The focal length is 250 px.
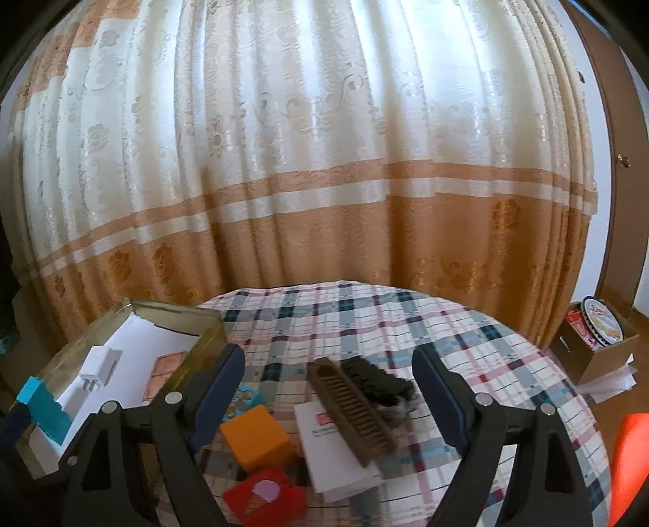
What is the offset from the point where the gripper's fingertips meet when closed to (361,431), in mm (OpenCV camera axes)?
(20, 58, 5)

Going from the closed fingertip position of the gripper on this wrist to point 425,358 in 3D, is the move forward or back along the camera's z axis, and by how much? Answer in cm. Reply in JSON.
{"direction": "back", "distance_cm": 3.3}

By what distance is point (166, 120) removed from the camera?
1.217ft

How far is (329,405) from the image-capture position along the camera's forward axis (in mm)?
160

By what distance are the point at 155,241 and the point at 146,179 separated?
13.1 centimetres

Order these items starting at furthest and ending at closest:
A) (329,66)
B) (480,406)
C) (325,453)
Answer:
(329,66)
(325,453)
(480,406)

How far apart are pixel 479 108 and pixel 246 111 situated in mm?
454

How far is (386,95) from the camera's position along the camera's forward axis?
13.86 inches

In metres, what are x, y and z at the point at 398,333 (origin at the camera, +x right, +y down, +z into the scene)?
(0.080, 0.061, 0.270)

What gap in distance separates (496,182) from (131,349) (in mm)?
759

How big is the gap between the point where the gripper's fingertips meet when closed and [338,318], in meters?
0.185

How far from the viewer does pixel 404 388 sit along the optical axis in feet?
0.480

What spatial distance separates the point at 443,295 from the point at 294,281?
0.353m

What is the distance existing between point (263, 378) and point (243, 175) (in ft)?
1.080

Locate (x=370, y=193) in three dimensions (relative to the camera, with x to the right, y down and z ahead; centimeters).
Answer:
(6.4, -12.8, 35.6)

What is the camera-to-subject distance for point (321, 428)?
0.494ft

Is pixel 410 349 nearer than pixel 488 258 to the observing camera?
Yes

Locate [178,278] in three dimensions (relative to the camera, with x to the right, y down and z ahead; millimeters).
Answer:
(-334, -1, 488)

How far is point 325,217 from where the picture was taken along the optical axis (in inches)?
15.99

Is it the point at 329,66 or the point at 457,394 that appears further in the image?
the point at 329,66

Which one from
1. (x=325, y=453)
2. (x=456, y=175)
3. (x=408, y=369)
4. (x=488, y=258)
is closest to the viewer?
(x=325, y=453)

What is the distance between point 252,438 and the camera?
0.436 feet

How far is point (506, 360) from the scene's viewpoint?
0.192m

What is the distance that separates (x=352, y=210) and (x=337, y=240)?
6.2cm

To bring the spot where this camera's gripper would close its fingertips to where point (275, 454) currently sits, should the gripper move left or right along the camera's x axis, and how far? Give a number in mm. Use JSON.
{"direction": "left", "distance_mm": 34}

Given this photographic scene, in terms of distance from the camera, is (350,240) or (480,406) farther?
(350,240)

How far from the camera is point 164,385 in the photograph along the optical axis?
15.7cm
